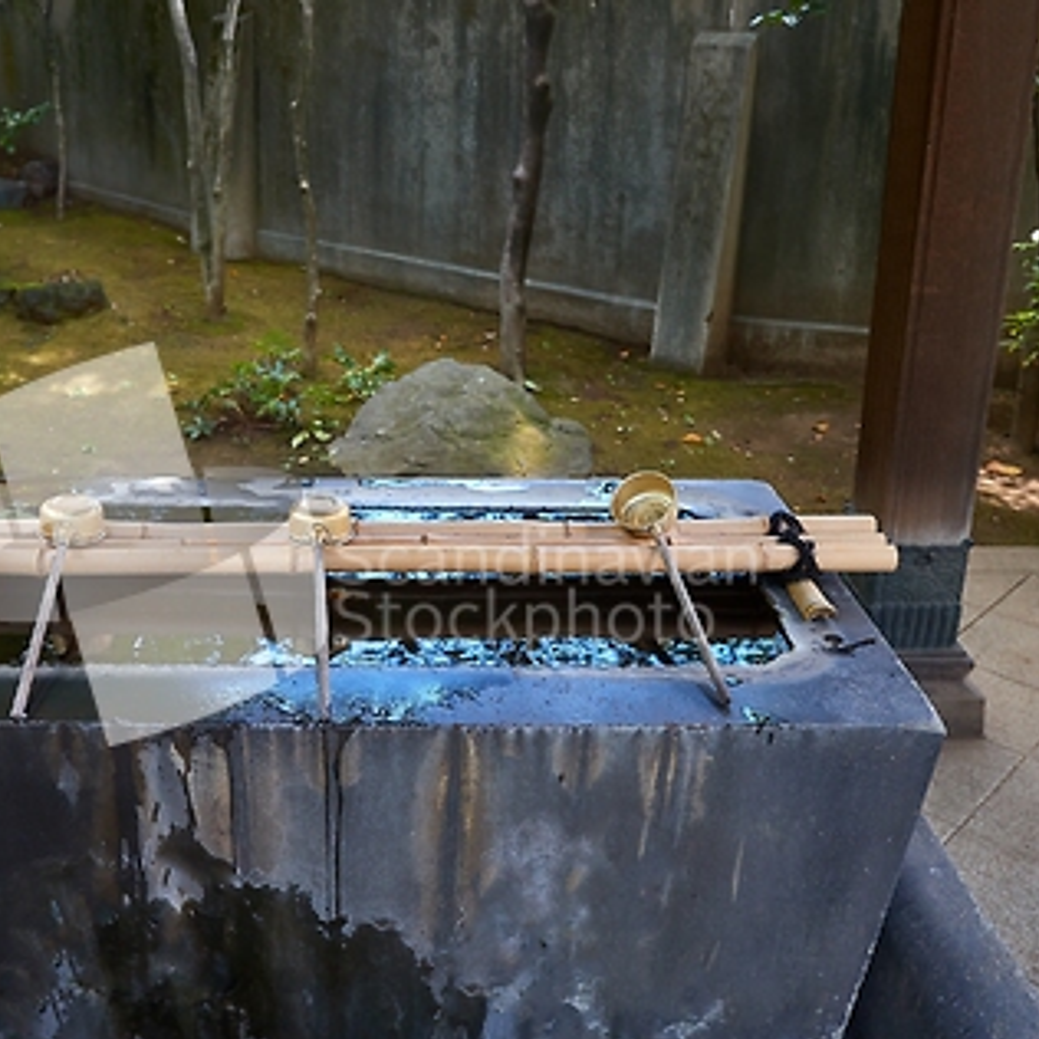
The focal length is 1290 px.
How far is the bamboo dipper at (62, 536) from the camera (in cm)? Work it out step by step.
Endpoints: (55, 495), (23, 719)
Physical size ≈ 39.1 cm
Size in pixels = √((55 − 23)² + (719 − 495)²) = 226 px
Depth = focal length × physical size / size in pixels = 1290 × 39.1 / 226 = 223.2 cm
